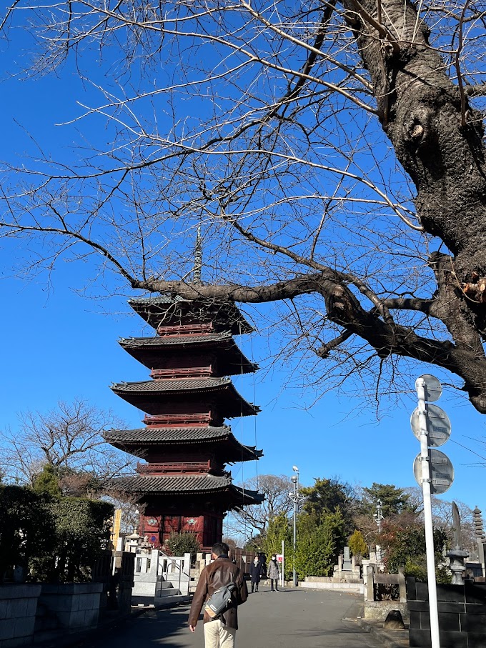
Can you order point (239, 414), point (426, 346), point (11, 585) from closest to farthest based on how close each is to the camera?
1. point (426, 346)
2. point (11, 585)
3. point (239, 414)

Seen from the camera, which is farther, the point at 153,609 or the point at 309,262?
the point at 153,609

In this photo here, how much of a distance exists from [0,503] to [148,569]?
1486 centimetres

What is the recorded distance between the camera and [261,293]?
228 inches

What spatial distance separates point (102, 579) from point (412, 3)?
11359 millimetres

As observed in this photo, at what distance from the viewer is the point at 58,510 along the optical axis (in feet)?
33.6

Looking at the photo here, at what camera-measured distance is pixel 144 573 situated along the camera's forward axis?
65.6ft

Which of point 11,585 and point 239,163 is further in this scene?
point 11,585

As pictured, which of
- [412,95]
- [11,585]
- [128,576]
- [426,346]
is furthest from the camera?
[128,576]

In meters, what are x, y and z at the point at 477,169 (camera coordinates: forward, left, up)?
(4.01, -1.58, 1.04)

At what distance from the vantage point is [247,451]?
35.2m

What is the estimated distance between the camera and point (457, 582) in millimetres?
9320

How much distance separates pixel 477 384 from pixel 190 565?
852 inches

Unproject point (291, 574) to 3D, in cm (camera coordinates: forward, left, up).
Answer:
(3738, -307, -1574)

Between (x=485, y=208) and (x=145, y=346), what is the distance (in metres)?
30.5

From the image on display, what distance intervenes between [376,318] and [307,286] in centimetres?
76

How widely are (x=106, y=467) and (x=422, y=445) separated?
97.7 feet

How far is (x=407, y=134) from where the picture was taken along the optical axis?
4086mm

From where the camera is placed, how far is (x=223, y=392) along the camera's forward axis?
3278 cm

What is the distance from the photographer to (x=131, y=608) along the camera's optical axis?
49.0 feet

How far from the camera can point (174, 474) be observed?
3256 cm

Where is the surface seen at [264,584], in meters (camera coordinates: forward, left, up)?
(34.47, -1.22, -15.09)

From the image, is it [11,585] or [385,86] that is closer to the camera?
[385,86]
